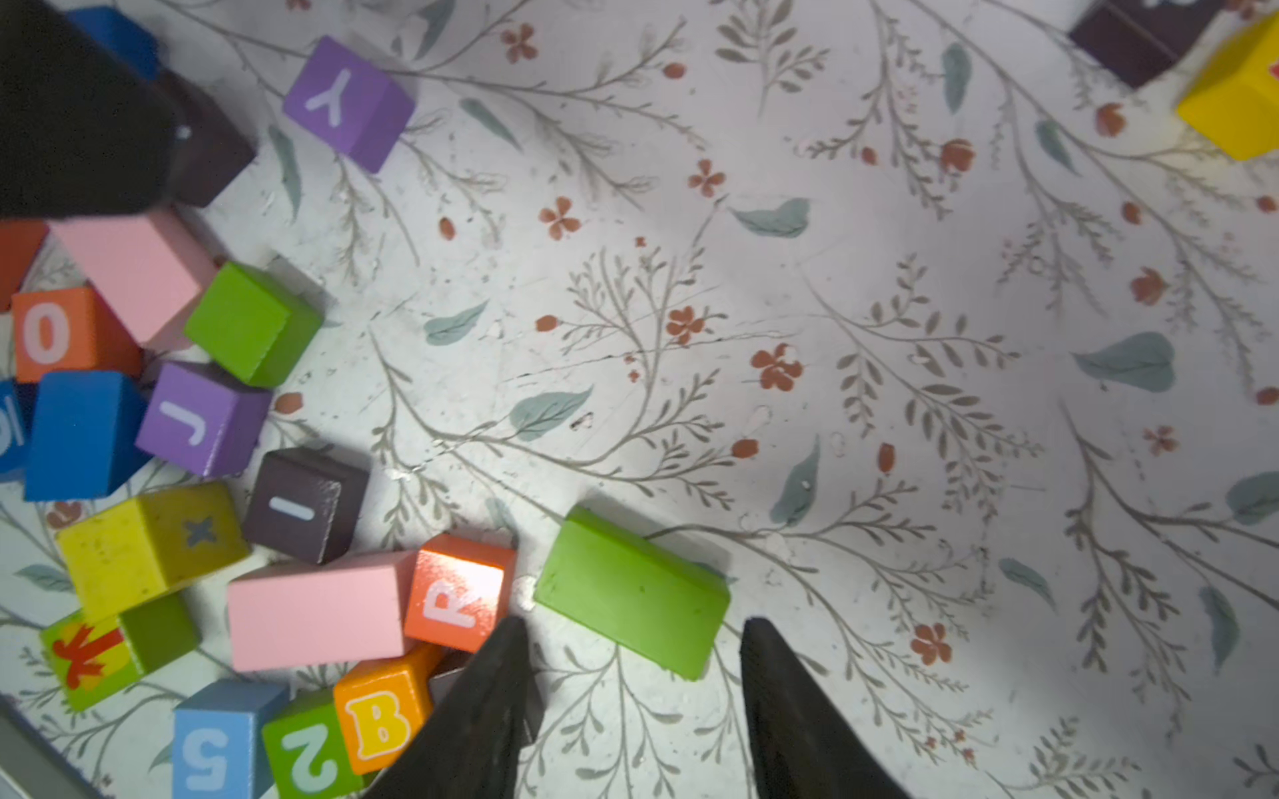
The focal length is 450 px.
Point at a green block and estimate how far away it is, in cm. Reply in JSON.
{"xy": [646, 597], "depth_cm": 14.6}
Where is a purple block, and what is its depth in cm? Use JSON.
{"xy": [348, 104], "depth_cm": 15.3}
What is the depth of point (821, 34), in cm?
16.1
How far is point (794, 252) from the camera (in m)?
0.16
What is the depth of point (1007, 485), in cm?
15.7
